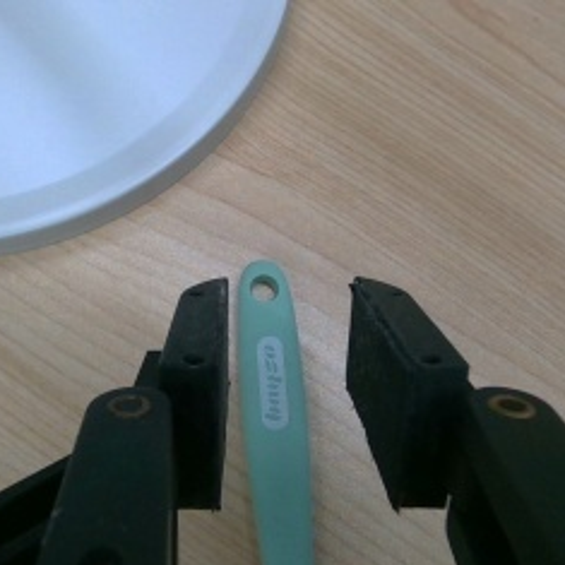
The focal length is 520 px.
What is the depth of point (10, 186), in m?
0.149
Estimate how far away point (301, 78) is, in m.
0.170
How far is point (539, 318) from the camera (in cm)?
15.5
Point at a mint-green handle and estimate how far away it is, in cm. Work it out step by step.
Location: (275, 409)
Edge pixels: (242, 422), (307, 416)
Apparent span = sqrt((307 - 242)**2 + (422 - 416)**2) = 65 px
True span ~ 1.7 cm
Distance from the camera = focal length * true span / apparent span = 520 * 1.7 / 65 = 13.6 cm
